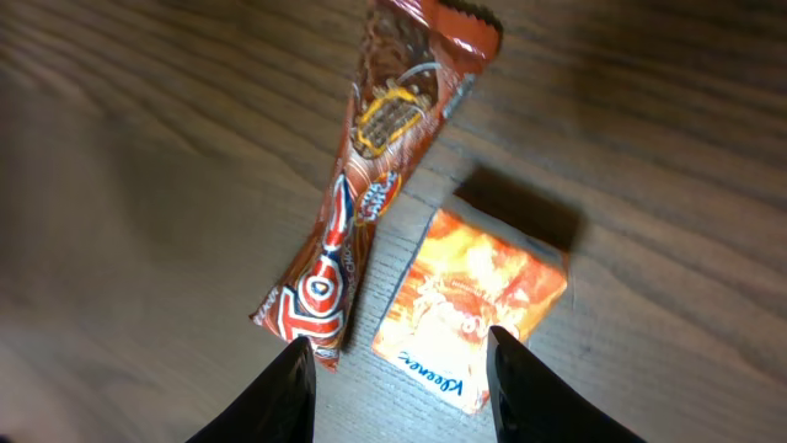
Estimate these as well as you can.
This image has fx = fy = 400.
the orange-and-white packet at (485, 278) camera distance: 14.4 cm.
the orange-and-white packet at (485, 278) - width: 5.0 cm.
